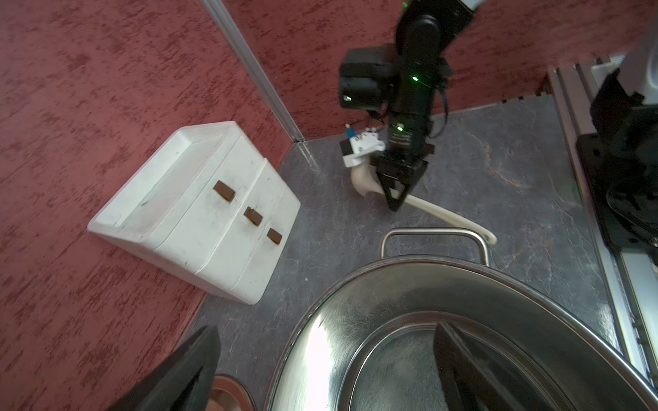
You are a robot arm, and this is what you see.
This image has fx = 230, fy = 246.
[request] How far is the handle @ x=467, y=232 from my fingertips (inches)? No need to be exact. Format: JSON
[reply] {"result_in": 7}
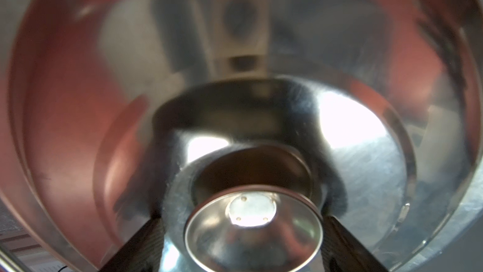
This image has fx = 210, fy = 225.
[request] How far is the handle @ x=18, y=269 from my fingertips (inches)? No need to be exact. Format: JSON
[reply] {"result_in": 6}
